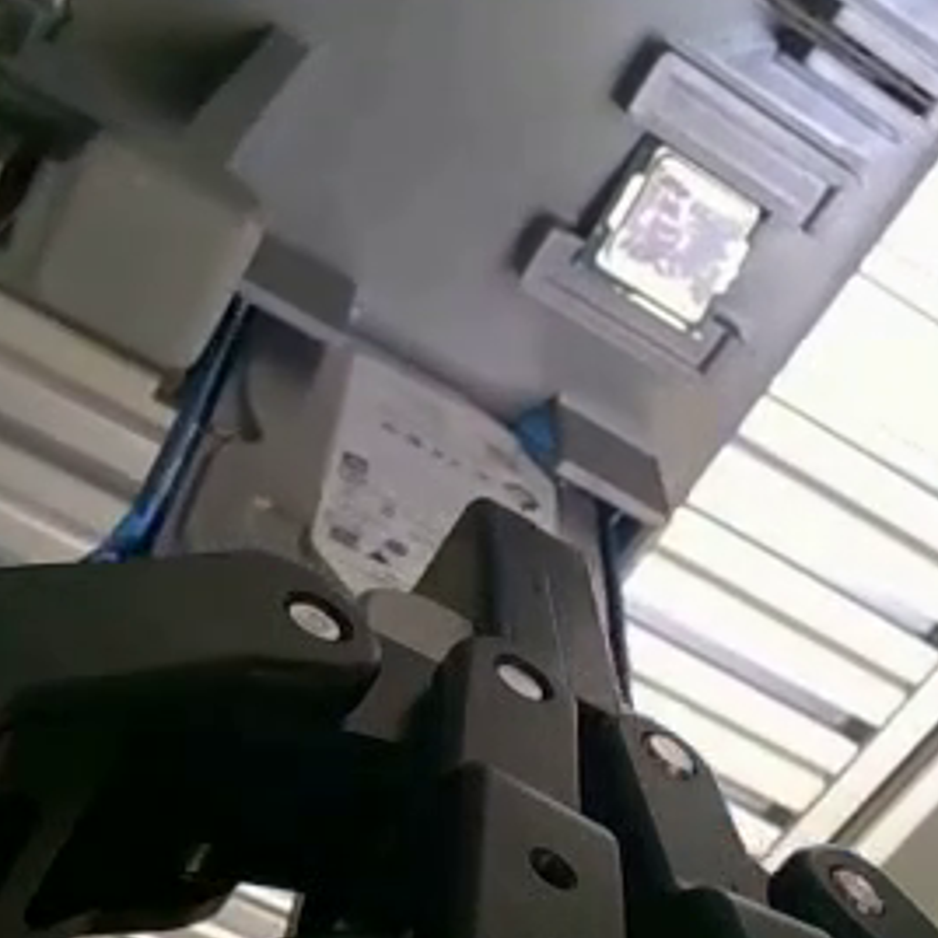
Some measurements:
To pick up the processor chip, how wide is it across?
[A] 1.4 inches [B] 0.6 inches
[A]
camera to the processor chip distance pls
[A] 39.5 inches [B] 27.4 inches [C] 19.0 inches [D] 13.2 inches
[D]
